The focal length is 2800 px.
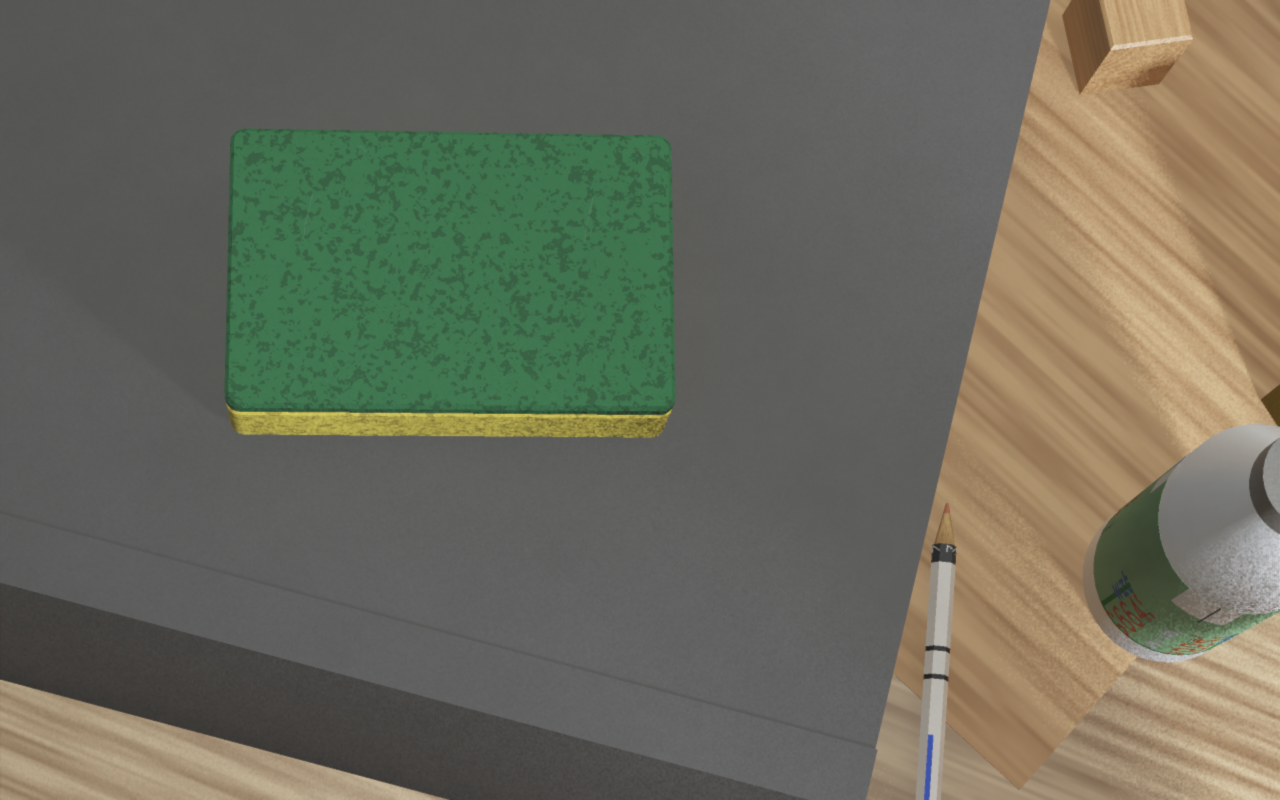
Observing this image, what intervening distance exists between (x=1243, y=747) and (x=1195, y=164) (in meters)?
0.199

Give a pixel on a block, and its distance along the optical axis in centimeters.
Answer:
(1125, 41), 91.7 centimeters

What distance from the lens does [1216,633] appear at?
85.7cm

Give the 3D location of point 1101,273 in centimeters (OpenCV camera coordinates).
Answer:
(15.6, -4.3, 94.4)

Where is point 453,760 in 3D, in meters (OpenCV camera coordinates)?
(-0.052, 0.101, 0.782)

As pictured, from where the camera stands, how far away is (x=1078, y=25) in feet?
3.109

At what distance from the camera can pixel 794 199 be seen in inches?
28.18

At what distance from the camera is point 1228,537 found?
2.606 feet

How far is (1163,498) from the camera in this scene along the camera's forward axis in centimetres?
82.6

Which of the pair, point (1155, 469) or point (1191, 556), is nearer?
point (1191, 556)

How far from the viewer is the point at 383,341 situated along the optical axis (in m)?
0.666

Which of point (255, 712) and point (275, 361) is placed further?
point (255, 712)

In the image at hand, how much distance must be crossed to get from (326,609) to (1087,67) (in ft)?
1.266

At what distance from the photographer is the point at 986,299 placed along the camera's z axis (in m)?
0.938

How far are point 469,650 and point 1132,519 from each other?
0.873ft

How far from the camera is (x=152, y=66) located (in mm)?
709

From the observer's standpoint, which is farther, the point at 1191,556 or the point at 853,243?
the point at 1191,556
